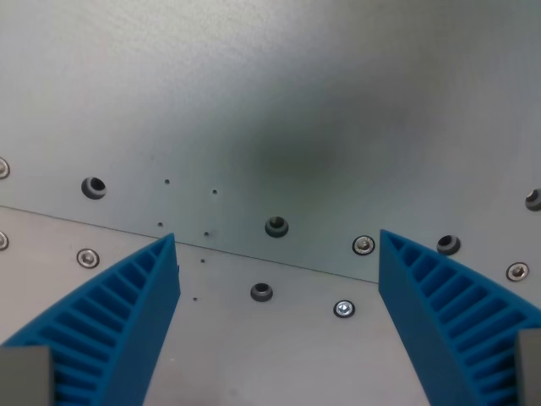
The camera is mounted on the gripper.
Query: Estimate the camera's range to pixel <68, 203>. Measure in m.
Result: 0.318 metres
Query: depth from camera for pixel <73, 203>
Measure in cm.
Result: 31.8 centimetres
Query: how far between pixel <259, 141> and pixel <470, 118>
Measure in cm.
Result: 12.2 centimetres
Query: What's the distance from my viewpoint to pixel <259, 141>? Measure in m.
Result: 0.303 metres
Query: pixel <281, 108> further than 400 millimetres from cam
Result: No
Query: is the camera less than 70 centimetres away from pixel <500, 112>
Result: Yes
